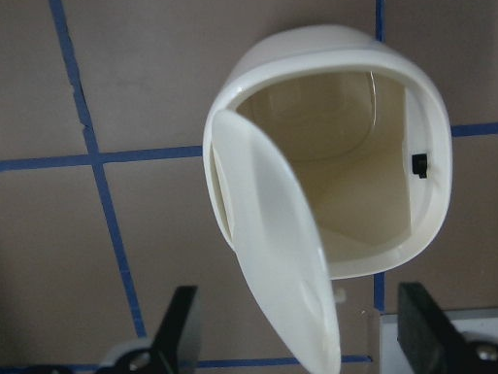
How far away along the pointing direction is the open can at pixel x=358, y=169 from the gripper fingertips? 19.0 cm.
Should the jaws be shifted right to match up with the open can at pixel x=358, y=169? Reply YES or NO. YES.
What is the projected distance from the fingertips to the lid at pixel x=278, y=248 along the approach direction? 4.5 cm or so.
